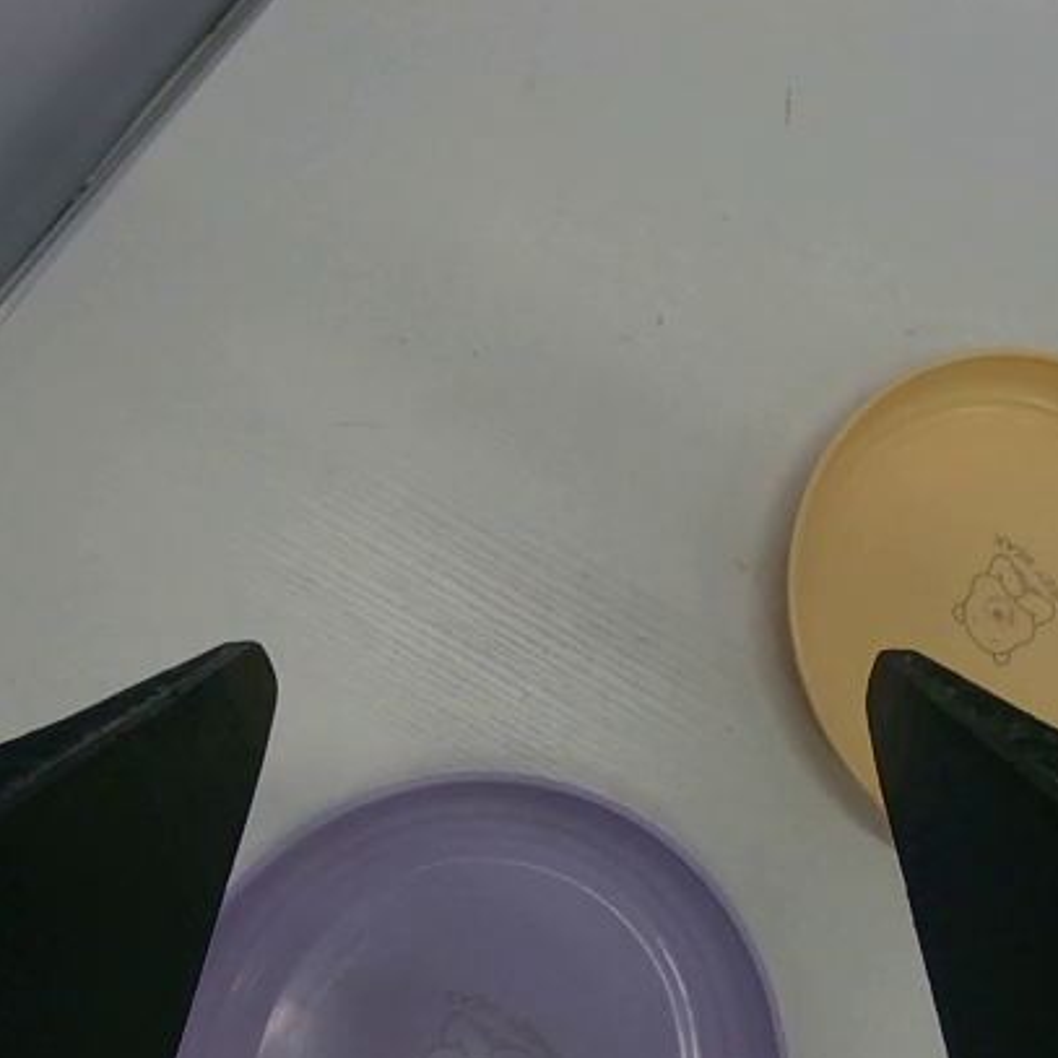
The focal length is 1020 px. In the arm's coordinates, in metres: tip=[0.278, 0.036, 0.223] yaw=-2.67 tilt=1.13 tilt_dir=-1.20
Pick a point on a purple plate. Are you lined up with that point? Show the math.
Purple plate: pixel (477, 963)
Where the gripper would land, going straight down: (467, 737)
Error right in the picture ~ 0.005 m
Error up in the picture ~ -0.073 m
Picture right, in the arm's axes = (cos(yaw), sin(yaw)) = (cos(-2.67), sin(-2.67)) = (-0.891, -0.454)
Picture up, in the arm's axes = (-sin(yaw), cos(yaw)) = (0.454, -0.891)
Move = error right * picture right + error up * picture up = 0.005 * (-0.891, -0.454) + (-0.073) * (0.454, -0.891) = (-0.038, 0.063) m
Target = tip + move = (0.278, 0.036) + (-0.038, 0.063) = (0.240, 0.099) m
Distance to move = sqrt((-0.038)**2 + 0.063**2) = 0.074 m
Lined up (within 0.02 m)? 0.074 >= 0.02, so no
